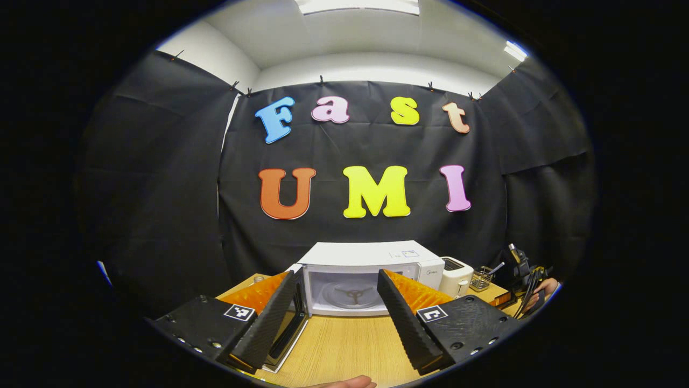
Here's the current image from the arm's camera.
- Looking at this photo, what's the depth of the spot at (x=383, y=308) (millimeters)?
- It's about 420 mm away.
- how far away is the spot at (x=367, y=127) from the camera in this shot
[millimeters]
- 883 mm from the camera.
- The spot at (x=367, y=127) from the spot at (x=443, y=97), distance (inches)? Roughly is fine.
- I'd say 26 in.
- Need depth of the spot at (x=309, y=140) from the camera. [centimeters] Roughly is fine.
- Roughly 86 cm.
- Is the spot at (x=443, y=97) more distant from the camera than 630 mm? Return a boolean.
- True
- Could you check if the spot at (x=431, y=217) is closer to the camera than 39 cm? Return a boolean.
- False
